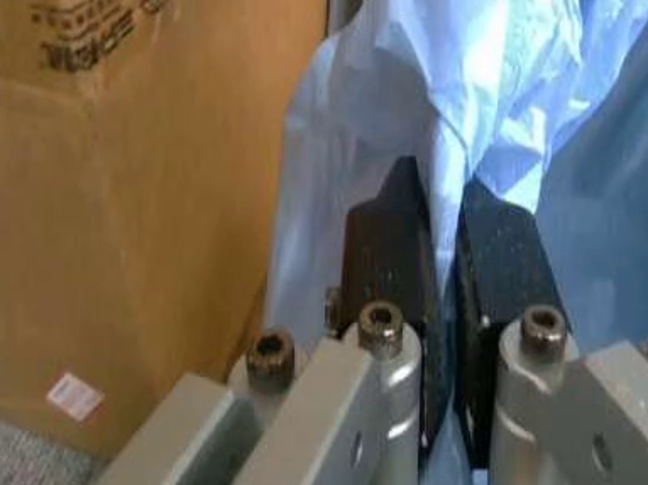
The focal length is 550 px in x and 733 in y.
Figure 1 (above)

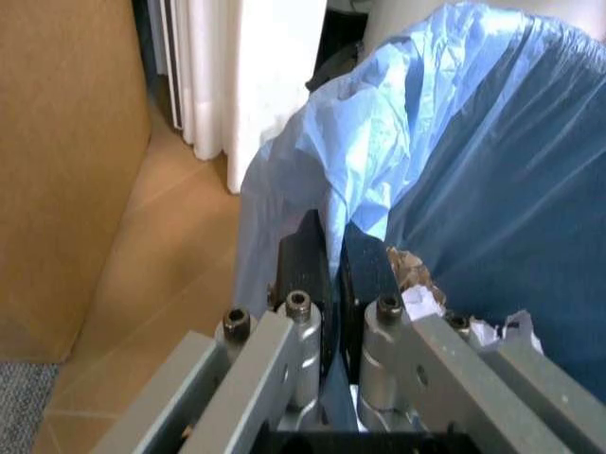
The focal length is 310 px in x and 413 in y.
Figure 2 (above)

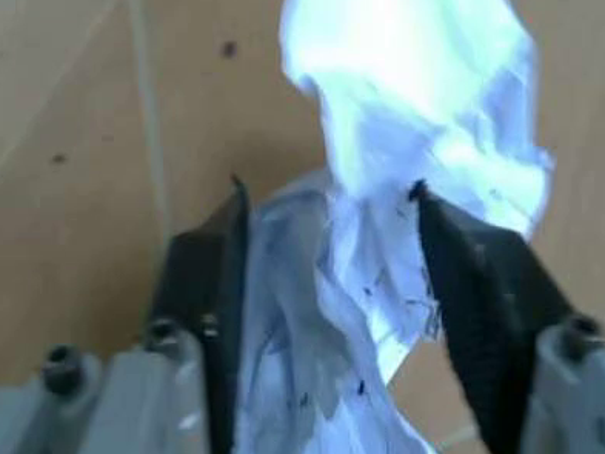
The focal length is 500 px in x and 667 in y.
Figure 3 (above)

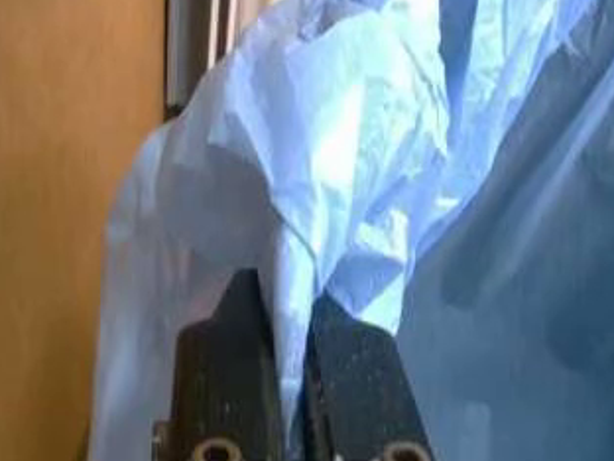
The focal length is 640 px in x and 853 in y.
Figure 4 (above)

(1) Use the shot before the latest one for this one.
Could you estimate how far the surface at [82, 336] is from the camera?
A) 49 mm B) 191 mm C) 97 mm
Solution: B) 191 mm
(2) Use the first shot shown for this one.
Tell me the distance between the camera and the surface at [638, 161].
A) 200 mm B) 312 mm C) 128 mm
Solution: A) 200 mm
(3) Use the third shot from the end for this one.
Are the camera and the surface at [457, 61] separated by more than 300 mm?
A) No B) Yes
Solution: A) No
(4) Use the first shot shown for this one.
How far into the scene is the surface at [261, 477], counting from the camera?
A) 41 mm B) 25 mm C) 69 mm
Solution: C) 69 mm
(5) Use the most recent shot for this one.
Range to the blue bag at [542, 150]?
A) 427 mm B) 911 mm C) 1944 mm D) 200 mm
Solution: D) 200 mm
